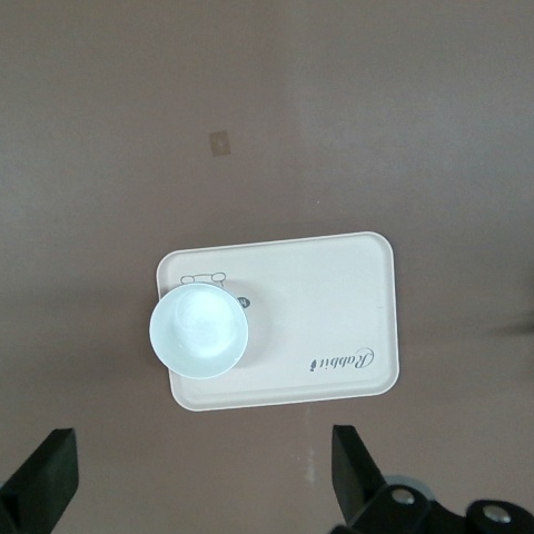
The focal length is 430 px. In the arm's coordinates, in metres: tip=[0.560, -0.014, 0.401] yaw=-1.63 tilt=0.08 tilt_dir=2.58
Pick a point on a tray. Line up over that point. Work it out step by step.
Tray: pixel (317, 295)
Going straight down, the gripper lands at: (237, 271)
Gap right in the picture ≈ 0.104 m
Gap up in the picture ≈ -0.033 m
Picture right, in the arm's axes = (cos(yaw), sin(yaw)) = (cos(-1.63), sin(-1.63)) = (-0.059, -0.998)
Picture up, in the arm's axes = (-sin(yaw), cos(yaw)) = (0.998, -0.059)
Move = gap right · picture right + gap up · picture up = 0.104 · (-0.059, -0.998) + (-0.033) · (0.998, -0.059) = (-0.039, -0.102) m
Goal = tip + move = (0.560, -0.014) + (-0.039, -0.102) = (0.521, -0.116) m
Length of the move = √((-0.039)² + (-0.102)²) = 0.109 m
Lined up before the move (within 0.02 m)? 0.109 ≥ 0.02, so no
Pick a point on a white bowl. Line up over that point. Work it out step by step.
White bowl: pixel (199, 323)
Going straight down, the gripper lands at: (237, 271)
Gap right in the picture ≈ -0.050 m
Gap up in the picture ≈ -0.065 m
Picture right, in the arm's axes = (cos(yaw), sin(yaw)) = (cos(-1.63), sin(-1.63)) = (-0.059, -0.998)
Picture up, in the arm's axes = (-sin(yaw), cos(yaw)) = (0.998, -0.059)
Move = gap right · picture right + gap up · picture up = -0.050 · (-0.059, -0.998) + (-0.065) · (0.998, -0.059) = (-0.062, 0.054) m
Goal = tip + move = (0.560, -0.014) + (-0.062, 0.054) = (0.498, 0.040) m
Length of the move = √((-0.062)² + 0.054²) = 0.082 m
Lined up before the move (within 0.02 m)? 0.082 ≥ 0.02, so no
